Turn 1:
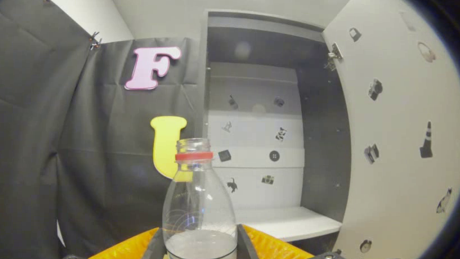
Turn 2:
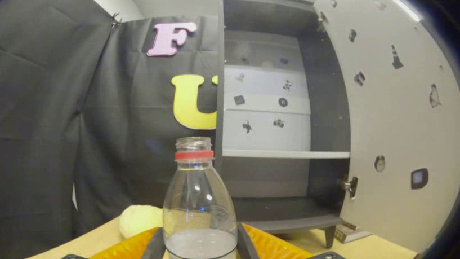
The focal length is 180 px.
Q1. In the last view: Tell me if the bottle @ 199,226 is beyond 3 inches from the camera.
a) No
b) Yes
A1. b

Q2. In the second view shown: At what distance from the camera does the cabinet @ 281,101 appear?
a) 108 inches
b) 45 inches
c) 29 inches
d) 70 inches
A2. c

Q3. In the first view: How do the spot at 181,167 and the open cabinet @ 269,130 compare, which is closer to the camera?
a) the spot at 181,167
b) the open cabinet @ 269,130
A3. a

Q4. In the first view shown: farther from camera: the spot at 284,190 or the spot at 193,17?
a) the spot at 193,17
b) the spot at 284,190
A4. a

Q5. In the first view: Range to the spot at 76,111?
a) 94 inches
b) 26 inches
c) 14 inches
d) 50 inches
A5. b

